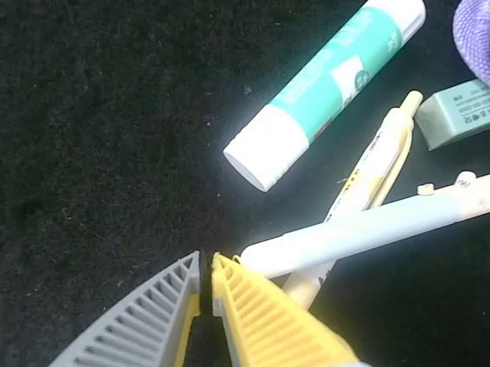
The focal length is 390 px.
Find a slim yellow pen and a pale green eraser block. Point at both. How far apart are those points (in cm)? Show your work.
Slim yellow pen: at (378, 155), depth: about 13.4 cm
Pale green eraser block: at (468, 112), depth: about 13.1 cm
Difference in the image plane: about 3.2 cm
Depth difference = 13.4 - 13.1 = 0.3 cm
Distance = sqrt(difference in the image plane^2 + depth difference^2) = sqrt(3.2^2 + 0.3^2) = 3.2 cm
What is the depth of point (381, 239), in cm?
12.3
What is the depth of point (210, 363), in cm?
13.3
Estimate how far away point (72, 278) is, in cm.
13.5
